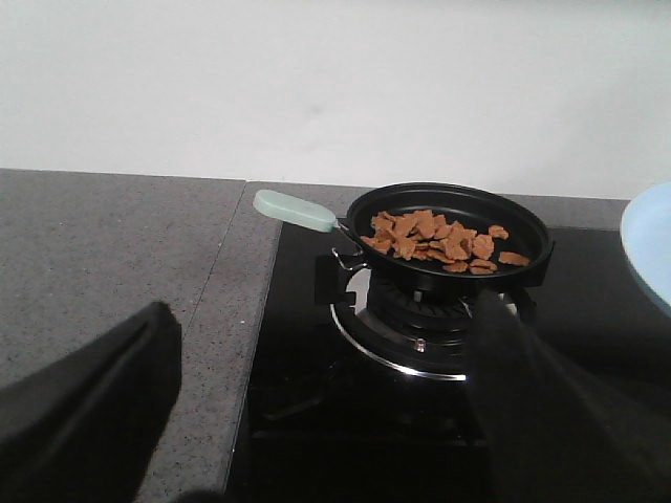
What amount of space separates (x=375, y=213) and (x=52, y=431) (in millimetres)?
418

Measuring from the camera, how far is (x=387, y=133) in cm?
67.0

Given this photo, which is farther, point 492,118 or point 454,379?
point 492,118

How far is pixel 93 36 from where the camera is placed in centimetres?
61.2

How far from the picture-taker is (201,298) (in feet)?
1.543

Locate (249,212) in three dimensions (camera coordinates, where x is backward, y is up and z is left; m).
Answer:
(-0.620, 0.019, 0.106)

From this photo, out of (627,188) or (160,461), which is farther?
(627,188)

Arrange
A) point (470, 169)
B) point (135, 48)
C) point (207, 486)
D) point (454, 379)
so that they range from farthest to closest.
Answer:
point (470, 169), point (135, 48), point (454, 379), point (207, 486)

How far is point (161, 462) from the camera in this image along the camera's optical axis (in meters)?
0.323

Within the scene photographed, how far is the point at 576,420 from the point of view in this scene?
3.10 inches

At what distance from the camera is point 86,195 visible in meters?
0.637

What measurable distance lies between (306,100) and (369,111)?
0.081m

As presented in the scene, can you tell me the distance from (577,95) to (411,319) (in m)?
0.409

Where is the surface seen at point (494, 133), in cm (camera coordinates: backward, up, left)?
(-66.8, 12.3, -20.4)

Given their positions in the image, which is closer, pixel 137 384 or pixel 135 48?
pixel 137 384

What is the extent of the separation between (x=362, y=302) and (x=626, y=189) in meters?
0.469

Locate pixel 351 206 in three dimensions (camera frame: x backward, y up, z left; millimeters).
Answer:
(-450, 19, -13)

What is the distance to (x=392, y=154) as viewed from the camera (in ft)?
2.244

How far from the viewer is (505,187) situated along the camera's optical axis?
2.319ft

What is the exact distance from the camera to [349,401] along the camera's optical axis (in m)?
0.367

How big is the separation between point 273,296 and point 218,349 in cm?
7.7

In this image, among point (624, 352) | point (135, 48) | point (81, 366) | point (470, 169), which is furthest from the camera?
point (470, 169)

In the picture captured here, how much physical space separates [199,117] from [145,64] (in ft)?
0.286
